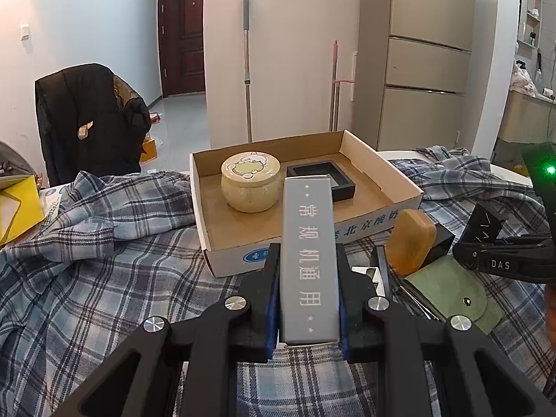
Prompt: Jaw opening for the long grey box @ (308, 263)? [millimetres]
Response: 19 mm

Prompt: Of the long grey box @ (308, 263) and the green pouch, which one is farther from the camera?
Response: the green pouch

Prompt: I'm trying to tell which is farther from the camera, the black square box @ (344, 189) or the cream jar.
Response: the black square box

